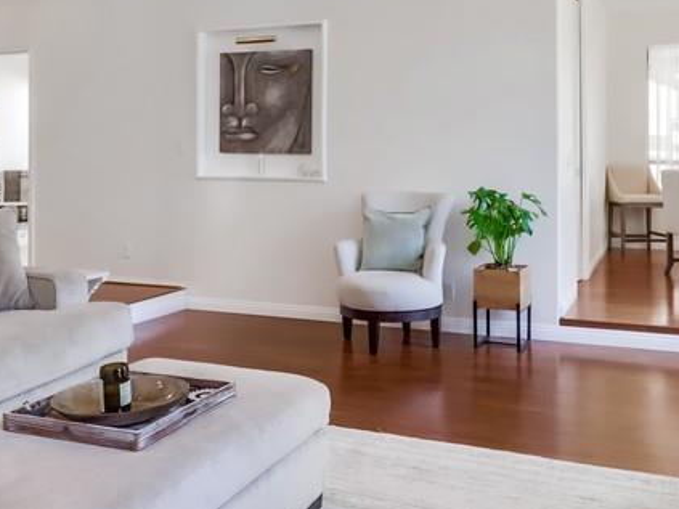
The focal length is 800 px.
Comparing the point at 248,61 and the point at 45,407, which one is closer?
the point at 45,407

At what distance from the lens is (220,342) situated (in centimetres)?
506

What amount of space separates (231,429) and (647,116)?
7.90 meters

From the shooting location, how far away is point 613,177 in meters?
8.78

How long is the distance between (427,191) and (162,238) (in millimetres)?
2158

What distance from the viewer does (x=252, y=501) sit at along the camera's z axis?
2.23m

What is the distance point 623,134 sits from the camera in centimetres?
896

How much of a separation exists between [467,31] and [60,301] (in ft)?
9.65

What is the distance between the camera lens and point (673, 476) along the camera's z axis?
9.85 feet

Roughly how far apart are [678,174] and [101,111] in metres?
4.83

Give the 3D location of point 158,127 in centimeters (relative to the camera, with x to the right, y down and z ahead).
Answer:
(-138, -98, 608)

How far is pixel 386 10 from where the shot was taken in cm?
520

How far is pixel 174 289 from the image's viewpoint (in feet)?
19.7

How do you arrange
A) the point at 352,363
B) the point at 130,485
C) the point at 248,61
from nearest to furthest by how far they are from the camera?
the point at 130,485 → the point at 352,363 → the point at 248,61

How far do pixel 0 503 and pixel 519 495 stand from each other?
173 centimetres

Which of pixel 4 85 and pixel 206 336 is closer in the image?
pixel 206 336

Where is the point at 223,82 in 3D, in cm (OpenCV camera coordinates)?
(-85, -127, 583)

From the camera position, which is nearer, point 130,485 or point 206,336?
point 130,485

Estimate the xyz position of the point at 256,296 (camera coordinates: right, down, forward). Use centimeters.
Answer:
(-60, 28, 589)

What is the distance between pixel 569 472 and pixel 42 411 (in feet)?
6.09

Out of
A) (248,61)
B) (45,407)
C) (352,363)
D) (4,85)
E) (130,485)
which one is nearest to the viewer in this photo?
(130,485)

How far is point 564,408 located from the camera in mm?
3773

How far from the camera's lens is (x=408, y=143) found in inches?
207
